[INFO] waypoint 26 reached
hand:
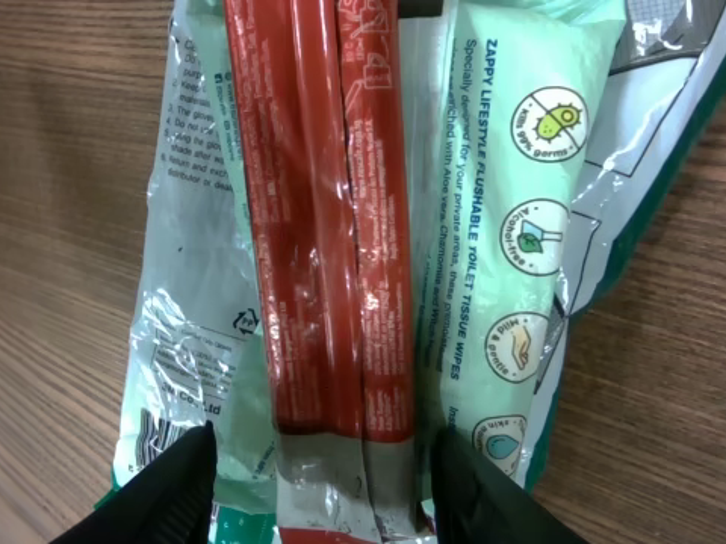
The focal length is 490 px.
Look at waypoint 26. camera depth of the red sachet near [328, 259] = 8.5 cm
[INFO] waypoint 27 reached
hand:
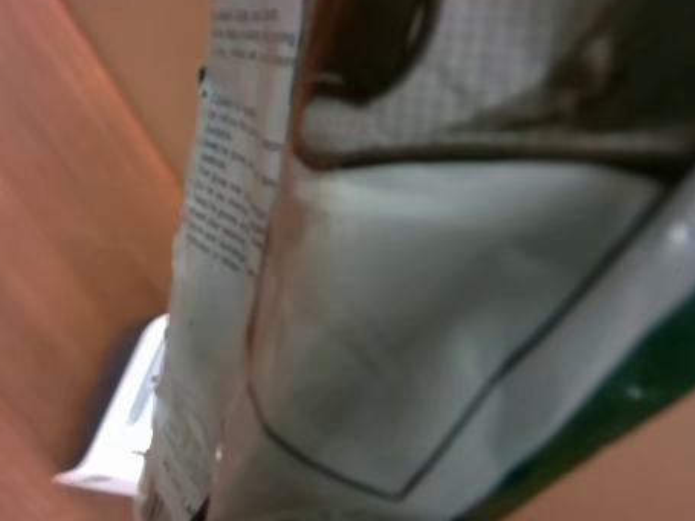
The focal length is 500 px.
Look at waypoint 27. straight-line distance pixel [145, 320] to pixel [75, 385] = 7.5 cm
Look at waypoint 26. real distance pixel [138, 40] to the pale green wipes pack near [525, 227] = 14.7 cm
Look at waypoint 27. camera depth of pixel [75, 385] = 33.4 cm
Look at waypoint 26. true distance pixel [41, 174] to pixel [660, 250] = 22.1 cm
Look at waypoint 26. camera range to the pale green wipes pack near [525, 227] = 8.3 cm
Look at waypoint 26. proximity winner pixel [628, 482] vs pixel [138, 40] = Pixel [628, 482]
